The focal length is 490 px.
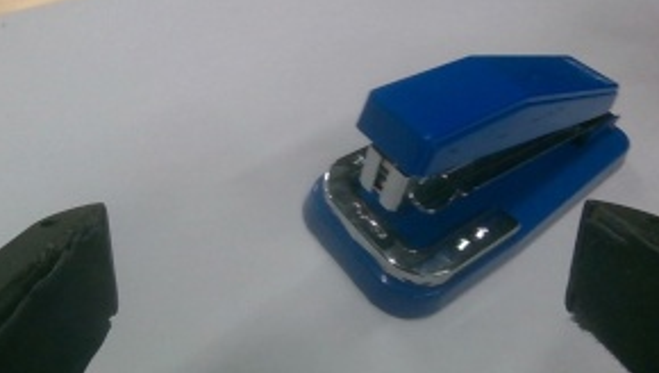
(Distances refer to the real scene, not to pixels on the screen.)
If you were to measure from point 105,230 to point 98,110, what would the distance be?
12.2 centimetres

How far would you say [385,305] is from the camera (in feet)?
0.480

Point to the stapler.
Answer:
(473, 171)

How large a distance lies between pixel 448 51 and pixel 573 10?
4.04 inches

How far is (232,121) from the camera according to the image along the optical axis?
0.638ft

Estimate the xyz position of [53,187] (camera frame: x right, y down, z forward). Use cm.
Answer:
(-9.4, 0.0, 16.0)

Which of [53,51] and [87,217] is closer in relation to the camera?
[87,217]

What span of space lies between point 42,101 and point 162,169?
6.3 cm

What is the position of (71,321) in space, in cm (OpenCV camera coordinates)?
(-4.0, 2.1, 7.2)

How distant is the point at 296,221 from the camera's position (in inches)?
6.52

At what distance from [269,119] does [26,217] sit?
9.5 cm

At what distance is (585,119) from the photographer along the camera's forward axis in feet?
0.581

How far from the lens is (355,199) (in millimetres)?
152

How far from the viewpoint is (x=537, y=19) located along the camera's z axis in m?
0.285

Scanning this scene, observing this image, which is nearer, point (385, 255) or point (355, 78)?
point (385, 255)

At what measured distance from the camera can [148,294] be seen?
14.0 cm

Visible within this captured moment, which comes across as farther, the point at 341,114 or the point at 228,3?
the point at 228,3

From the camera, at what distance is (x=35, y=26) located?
0.219 m
